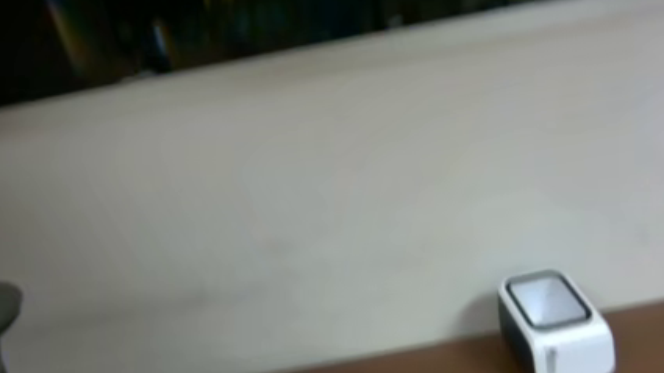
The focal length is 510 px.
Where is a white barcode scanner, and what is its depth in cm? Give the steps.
Position in the image: (555, 328)
Opposite edges: (507, 341), (601, 317)
Size in pixels = √((601 − 507)² + (341 − 317)²) = 97 px
Real size ≈ 10.4 cm
Distance = focal length × real size / size in pixels = 510 × 10.4 / 97 = 54.7 cm
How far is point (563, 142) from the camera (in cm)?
59.5
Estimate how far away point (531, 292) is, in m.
0.586
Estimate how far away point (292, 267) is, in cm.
63.5
